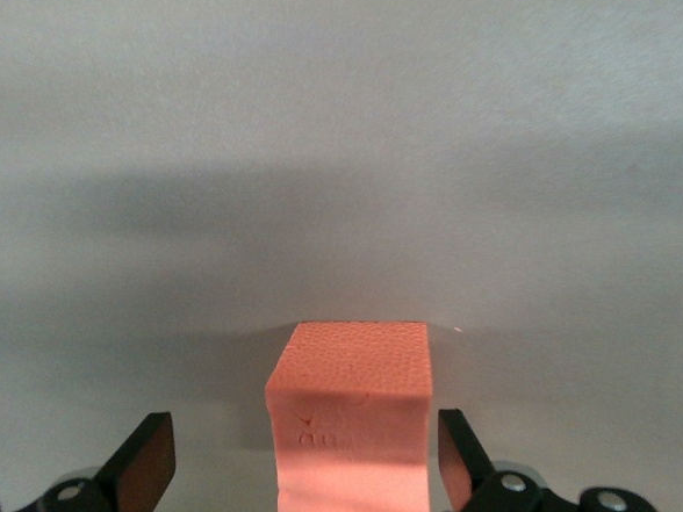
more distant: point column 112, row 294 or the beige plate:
No beige plate in view
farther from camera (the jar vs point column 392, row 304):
No jar visible
orange block pixel:
column 350, row 426
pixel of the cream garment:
Can't see any cream garment
